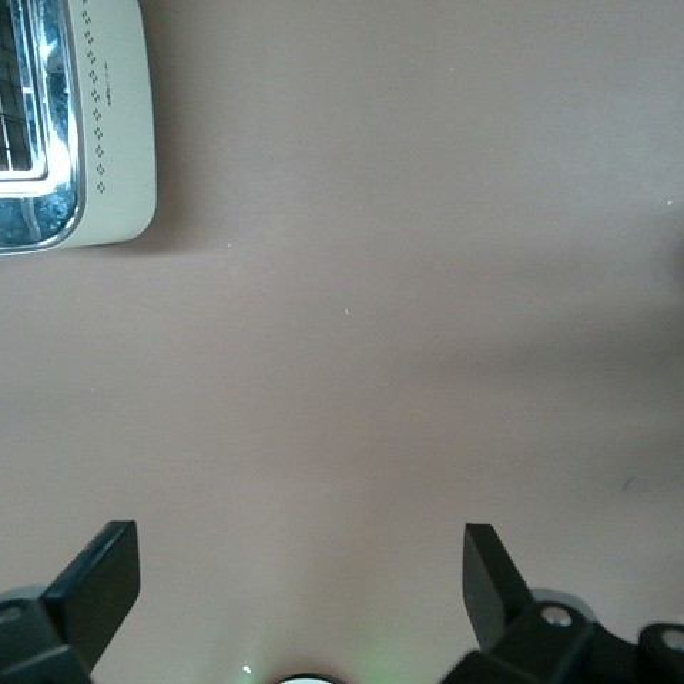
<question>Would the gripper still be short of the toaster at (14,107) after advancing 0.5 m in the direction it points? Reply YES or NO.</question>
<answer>NO</answer>
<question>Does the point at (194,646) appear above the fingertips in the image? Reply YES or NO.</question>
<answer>NO</answer>
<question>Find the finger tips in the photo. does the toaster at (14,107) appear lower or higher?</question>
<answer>higher</answer>
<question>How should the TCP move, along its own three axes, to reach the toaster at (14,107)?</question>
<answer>227 mm left; 218 mm up; 260 mm forward</answer>
